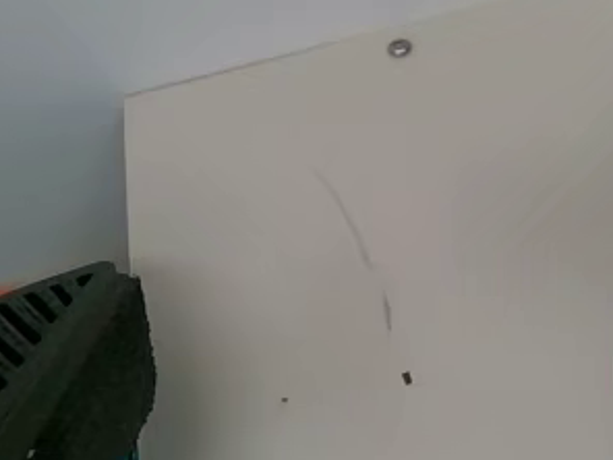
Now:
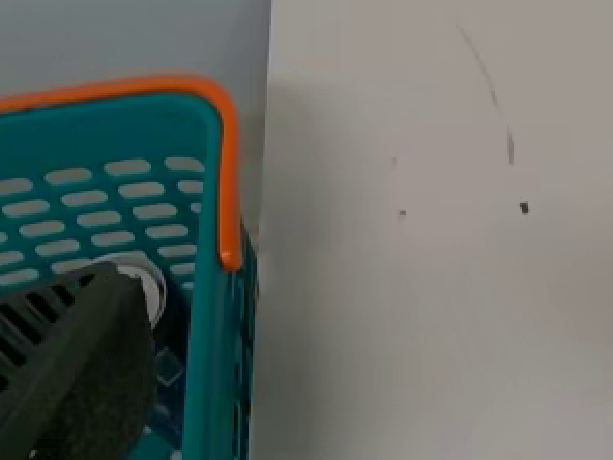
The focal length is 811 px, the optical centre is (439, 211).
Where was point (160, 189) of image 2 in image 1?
hidden
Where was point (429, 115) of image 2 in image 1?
[301, 282]
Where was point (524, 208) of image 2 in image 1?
[408, 378]
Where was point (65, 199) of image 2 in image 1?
out of view
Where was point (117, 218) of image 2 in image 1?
out of view
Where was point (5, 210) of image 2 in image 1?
out of view
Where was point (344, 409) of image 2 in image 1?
out of view
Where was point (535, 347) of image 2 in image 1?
out of view
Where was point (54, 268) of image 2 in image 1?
out of view
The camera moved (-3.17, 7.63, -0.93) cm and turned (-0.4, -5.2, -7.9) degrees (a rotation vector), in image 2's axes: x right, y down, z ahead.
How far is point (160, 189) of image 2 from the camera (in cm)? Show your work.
Same point in image 1: hidden, so can't triangulate
Depth: about 44.8 cm
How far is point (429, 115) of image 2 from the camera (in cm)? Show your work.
Same point in image 1: (301, 282)
Lens distortion: small
With the camera's turn undone = (301, 282) rotated by (0.4, 5.2, 7.9) degrees = (368, 261)
Disparity in y = 261 - 115 = 146 px
Pixels from centre = 261 - 211 = 50 px
Depth = (focal length * move down - pixels from centre * move ahead) / disparity = (811 * 7.63 - 50 * (-0.93)) / 146 = (6187.93 - (-46.5)) / 146 = 6234.43 / 146 = 42.7 cm
